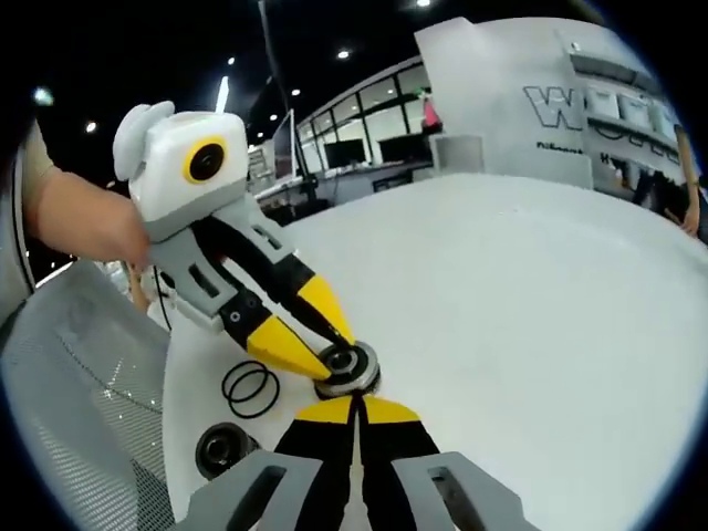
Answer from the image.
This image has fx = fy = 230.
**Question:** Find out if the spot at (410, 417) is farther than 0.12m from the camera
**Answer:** nope

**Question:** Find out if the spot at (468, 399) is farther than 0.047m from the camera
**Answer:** yep

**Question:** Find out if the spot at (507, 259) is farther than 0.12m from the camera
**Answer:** yep

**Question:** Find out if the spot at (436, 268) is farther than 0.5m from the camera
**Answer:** nope

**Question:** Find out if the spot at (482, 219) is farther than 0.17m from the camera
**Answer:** yep

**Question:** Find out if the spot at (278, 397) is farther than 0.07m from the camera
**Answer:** yep

